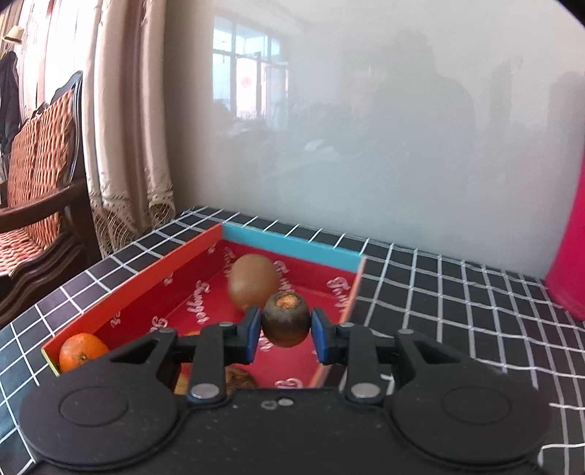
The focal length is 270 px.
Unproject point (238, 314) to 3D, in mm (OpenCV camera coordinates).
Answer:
(-46, 64, 261)

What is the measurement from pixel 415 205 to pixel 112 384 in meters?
0.441

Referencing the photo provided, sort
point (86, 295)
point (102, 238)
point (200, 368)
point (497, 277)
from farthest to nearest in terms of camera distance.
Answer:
point (102, 238), point (497, 277), point (86, 295), point (200, 368)

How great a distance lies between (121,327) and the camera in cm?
19.7

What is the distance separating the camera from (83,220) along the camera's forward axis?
56.9cm

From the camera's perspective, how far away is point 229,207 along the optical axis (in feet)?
1.860

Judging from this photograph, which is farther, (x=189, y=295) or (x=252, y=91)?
(x=252, y=91)

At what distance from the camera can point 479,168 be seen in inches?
12.78

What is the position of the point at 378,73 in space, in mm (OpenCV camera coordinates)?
(143, -269, 336)

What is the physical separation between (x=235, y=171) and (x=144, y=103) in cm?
25.0

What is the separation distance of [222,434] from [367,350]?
1.93 inches

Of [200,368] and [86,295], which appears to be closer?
[200,368]

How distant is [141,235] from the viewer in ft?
1.880

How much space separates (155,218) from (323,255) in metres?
0.446

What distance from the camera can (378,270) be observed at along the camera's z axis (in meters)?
0.341

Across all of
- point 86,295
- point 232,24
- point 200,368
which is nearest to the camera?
point 200,368

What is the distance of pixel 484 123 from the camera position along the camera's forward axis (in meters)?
0.293

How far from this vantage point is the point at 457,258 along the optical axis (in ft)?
1.290

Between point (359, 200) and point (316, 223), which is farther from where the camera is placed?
point (316, 223)

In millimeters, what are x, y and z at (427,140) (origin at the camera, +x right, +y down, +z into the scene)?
(215, -165, 349)

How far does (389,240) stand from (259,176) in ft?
0.878

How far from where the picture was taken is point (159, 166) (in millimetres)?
518

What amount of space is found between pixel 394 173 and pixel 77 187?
2.295 ft
